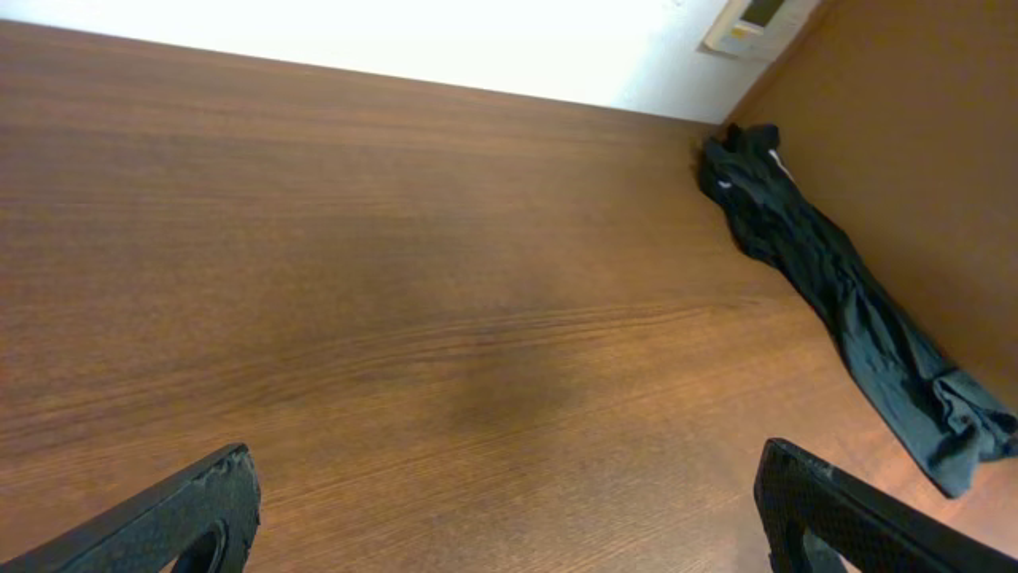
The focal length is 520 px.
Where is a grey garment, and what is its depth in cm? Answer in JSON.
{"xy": [948, 420], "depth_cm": 62.0}
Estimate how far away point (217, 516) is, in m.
0.083
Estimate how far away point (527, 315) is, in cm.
48.1
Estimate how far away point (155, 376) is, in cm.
31.6
